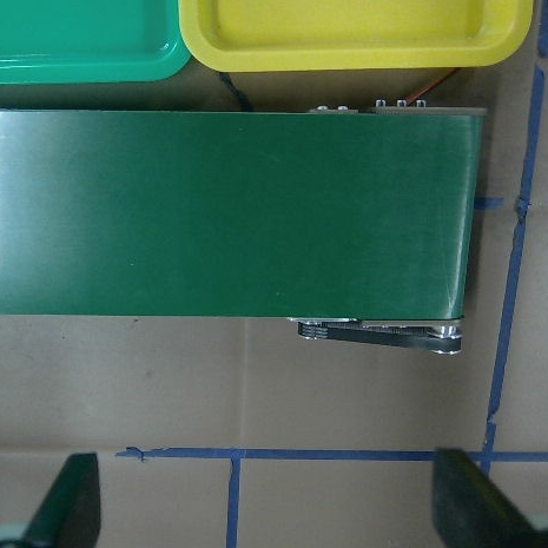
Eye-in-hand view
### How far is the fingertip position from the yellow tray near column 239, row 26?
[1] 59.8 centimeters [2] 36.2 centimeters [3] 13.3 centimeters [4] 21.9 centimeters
[2] 36.2 centimeters

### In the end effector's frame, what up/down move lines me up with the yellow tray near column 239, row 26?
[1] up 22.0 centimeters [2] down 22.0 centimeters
[1] up 22.0 centimeters

